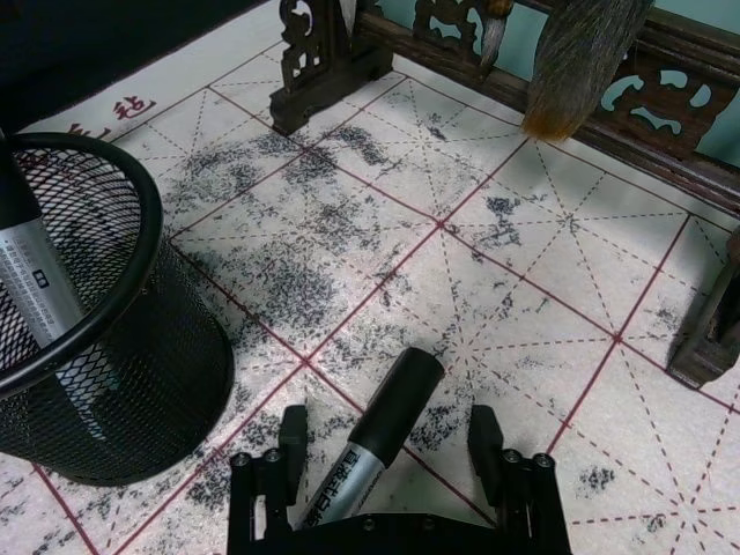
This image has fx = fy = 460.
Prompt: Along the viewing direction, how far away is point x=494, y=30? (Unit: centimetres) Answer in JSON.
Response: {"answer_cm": 19.2}

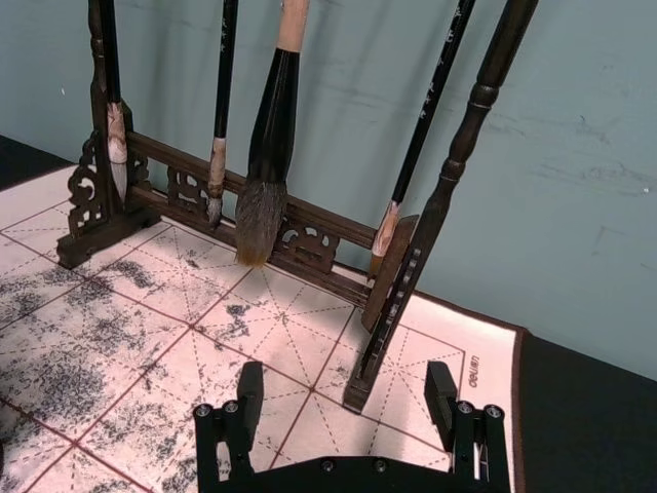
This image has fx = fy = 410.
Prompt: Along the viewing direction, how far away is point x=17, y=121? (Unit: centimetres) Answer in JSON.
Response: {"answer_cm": 46.2}

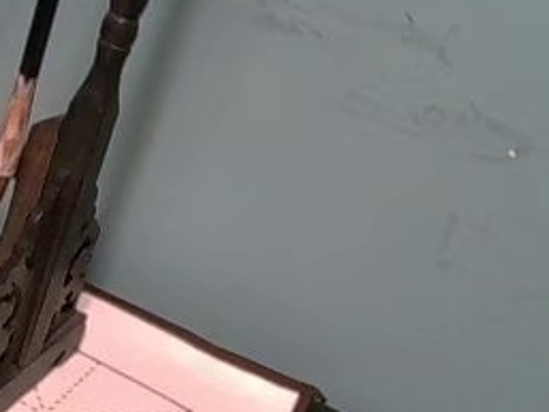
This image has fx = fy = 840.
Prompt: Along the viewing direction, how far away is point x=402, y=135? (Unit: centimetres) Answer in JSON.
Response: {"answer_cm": 39.4}

